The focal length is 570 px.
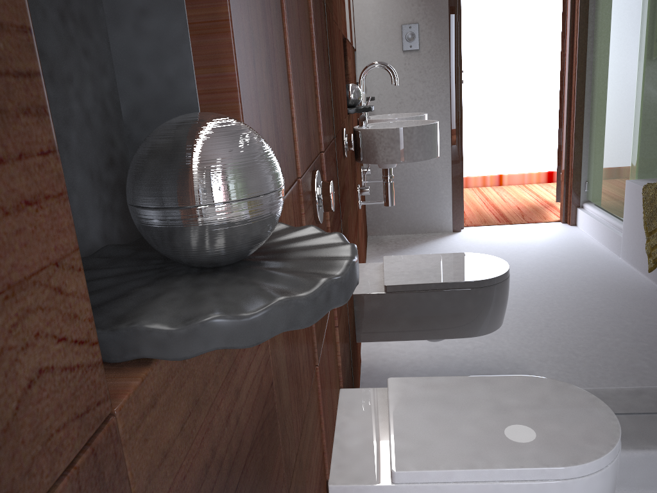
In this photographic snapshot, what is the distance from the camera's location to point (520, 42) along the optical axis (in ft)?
4.43

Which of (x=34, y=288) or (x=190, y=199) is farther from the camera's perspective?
(x=190, y=199)

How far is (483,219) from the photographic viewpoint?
1.48m

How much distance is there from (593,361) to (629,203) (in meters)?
0.44

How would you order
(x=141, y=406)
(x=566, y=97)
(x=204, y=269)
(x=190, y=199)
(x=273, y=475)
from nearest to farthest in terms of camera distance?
(x=141, y=406)
(x=190, y=199)
(x=204, y=269)
(x=273, y=475)
(x=566, y=97)

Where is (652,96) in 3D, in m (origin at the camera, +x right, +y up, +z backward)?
(0.77, 0.36, -1.36)

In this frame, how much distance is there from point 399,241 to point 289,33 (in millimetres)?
787

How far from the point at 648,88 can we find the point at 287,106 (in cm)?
101

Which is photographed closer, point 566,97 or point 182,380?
point 182,380

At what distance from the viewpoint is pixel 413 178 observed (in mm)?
1461

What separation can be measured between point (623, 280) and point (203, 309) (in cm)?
146

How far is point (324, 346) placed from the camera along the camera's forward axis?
1.06 meters

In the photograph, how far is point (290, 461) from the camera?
0.68 m

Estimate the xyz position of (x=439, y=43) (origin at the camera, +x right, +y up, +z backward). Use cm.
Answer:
(27, 49, -137)

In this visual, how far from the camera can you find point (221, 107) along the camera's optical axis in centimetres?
53

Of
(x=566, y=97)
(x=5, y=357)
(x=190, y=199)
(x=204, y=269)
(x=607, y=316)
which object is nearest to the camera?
(x=5, y=357)

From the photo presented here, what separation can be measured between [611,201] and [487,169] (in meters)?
0.32

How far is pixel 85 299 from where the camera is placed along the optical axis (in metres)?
0.24

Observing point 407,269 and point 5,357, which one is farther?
point 407,269

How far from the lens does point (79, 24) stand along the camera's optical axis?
0.47m

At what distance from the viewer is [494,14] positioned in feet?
4.39

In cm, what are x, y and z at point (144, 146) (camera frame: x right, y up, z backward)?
(-11, 6, -35)

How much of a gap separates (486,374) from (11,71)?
1565 millimetres
